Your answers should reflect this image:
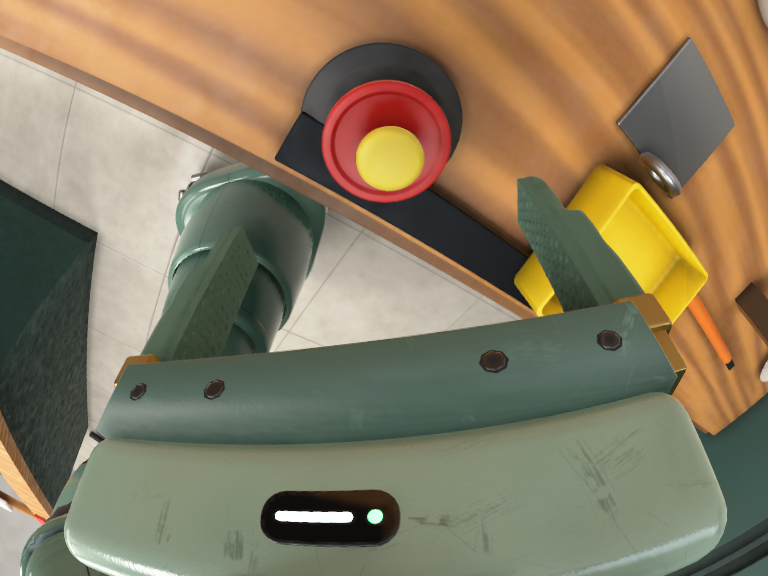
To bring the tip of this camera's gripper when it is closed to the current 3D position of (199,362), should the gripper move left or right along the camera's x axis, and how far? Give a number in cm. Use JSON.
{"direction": "left", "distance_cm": 3.6}

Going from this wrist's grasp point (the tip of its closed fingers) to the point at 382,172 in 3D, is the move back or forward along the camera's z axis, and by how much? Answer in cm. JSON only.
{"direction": "forward", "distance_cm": 3.5}

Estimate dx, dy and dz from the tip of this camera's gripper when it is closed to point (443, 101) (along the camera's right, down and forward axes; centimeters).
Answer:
(4.1, -9.5, 7.9)

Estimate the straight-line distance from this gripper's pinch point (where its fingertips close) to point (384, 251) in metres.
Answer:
1.291

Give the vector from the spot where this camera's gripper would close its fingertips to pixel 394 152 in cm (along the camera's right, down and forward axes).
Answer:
(0.7, -3.9, 2.9)

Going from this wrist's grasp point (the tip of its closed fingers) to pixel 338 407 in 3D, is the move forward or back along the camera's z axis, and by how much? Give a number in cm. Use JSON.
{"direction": "back", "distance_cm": 9.2}

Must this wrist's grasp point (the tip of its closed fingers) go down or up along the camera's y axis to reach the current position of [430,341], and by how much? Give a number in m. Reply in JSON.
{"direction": "down", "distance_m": 0.036}

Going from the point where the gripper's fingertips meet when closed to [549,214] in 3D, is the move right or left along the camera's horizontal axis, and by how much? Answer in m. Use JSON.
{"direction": "right", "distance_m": 0.055}

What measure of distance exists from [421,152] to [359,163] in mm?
31

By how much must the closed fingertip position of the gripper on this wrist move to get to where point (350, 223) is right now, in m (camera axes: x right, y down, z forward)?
(-0.117, -0.202, 1.202)

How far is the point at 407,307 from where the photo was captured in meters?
1.624

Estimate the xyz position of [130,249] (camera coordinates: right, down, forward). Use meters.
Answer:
(-1.038, -0.158, 1.340)

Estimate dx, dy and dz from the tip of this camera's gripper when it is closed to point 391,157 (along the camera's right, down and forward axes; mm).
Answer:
(6, -37, 30)

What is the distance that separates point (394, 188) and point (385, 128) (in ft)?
0.104

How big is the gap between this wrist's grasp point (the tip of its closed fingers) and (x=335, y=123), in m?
0.079

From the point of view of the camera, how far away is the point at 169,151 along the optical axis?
1.113 m

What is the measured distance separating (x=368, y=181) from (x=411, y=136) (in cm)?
3.1

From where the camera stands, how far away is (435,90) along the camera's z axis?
8.82 inches

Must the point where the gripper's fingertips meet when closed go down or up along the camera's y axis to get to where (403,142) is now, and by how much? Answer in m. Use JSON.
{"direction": "up", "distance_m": 0.043}

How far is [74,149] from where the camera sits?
104.0cm
